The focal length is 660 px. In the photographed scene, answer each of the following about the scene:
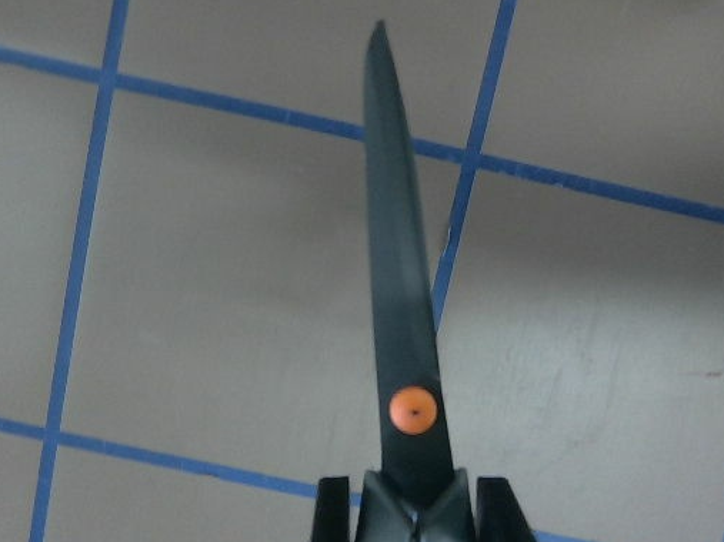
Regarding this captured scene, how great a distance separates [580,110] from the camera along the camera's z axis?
42.6 centimetres

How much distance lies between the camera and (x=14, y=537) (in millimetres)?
463

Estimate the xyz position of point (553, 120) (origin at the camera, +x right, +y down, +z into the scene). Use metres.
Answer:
(0.123, -0.097, 0.426)

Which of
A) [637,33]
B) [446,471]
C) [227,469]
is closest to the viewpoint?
[446,471]

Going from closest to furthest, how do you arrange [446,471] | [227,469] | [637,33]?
[446,471] < [637,33] < [227,469]

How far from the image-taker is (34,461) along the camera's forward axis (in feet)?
1.50

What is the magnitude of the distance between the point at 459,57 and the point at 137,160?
0.22 metres

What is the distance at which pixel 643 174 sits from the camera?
0.43 m

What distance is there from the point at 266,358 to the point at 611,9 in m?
0.32

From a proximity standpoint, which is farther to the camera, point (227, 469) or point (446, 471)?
point (227, 469)

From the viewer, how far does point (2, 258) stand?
0.44 meters

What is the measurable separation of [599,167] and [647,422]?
0.18 meters

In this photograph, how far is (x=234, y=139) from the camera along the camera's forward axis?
1.407ft

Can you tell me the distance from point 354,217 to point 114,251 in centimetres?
16.1

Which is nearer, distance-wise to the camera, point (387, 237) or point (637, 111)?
point (387, 237)

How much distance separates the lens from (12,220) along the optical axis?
43.6 cm

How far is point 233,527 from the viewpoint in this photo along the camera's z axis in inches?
18.17

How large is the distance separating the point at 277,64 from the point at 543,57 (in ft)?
0.56

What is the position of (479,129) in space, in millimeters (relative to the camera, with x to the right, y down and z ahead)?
(76, -92, 427)

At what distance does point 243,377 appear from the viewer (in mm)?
448

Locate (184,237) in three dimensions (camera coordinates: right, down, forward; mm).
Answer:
(-117, -22, 437)

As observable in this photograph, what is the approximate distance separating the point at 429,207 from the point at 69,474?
309mm
